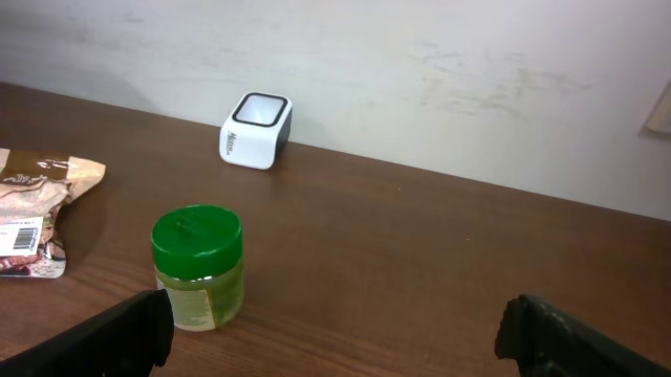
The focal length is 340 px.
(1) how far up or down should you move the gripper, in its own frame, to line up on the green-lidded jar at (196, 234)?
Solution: down by 67 millimetres
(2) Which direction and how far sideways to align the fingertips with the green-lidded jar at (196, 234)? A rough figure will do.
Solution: left by 103 millimetres
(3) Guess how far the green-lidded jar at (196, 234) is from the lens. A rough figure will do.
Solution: approximately 255 millimetres
